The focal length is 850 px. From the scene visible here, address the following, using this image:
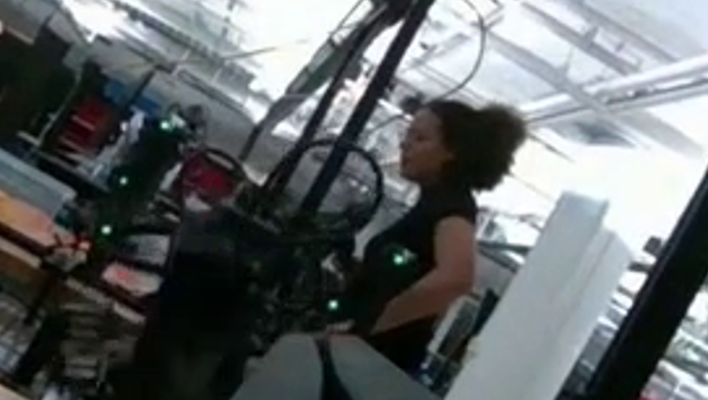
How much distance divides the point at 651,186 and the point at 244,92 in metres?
2.37

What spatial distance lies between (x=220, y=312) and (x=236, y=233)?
0.06 meters

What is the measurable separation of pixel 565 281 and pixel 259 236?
4.49 metres

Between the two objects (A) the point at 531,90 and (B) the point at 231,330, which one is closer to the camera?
(B) the point at 231,330

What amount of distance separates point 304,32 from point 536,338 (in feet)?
7.20

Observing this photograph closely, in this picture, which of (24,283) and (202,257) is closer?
(202,257)

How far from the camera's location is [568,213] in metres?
4.97

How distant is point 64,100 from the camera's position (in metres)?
4.75

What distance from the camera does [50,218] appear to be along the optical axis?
1986 mm

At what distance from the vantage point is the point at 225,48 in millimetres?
4939

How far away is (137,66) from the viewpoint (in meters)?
4.85

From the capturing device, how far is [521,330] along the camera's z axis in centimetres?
489.1

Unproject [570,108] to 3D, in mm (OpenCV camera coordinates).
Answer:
(1198, -509, 4964)

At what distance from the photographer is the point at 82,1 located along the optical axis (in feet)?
15.83

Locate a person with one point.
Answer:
[440,226]

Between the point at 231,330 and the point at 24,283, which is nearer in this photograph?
the point at 231,330

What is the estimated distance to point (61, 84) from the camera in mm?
4753

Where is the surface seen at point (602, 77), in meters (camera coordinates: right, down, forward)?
(1.269, -0.633, 4.608)
